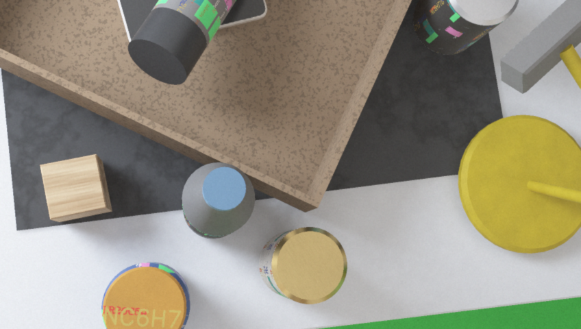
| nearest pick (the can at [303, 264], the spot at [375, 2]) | can at [303, 264] |
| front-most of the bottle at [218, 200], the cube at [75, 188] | bottle |
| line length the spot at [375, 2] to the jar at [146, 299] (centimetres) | 39.6 |
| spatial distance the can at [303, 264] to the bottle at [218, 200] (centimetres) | 14.3 |
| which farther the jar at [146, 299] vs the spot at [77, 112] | spot at [77, 112] |
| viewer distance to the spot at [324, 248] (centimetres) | 62.7 |
